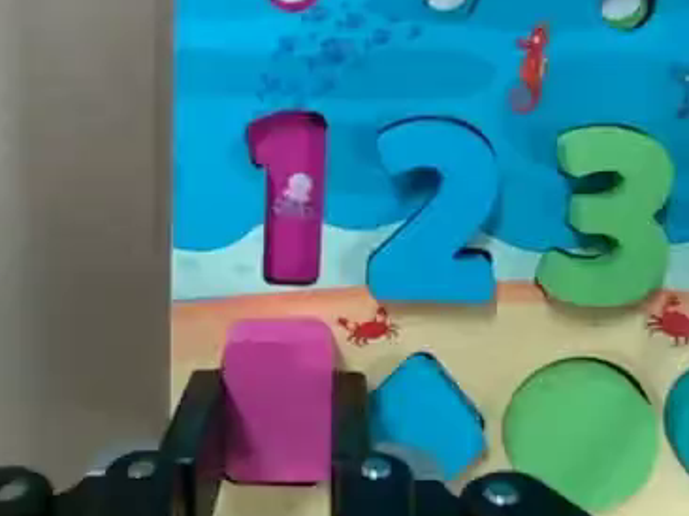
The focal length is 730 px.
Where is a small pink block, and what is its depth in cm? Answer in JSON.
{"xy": [281, 362], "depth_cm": 14.9}
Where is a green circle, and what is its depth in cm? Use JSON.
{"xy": [582, 432], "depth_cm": 17.4}
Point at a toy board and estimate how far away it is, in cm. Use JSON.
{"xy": [548, 31], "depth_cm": 16.4}
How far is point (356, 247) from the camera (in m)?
0.171
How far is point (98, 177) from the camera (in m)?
0.172
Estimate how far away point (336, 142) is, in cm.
16.7
